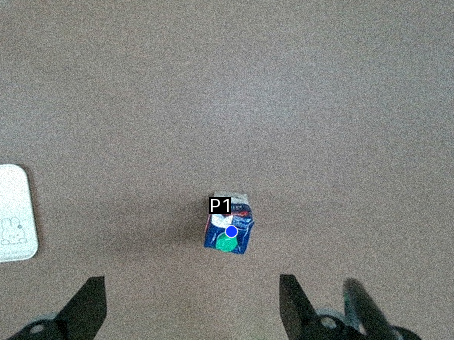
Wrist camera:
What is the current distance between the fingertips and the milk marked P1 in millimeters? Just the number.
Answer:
303
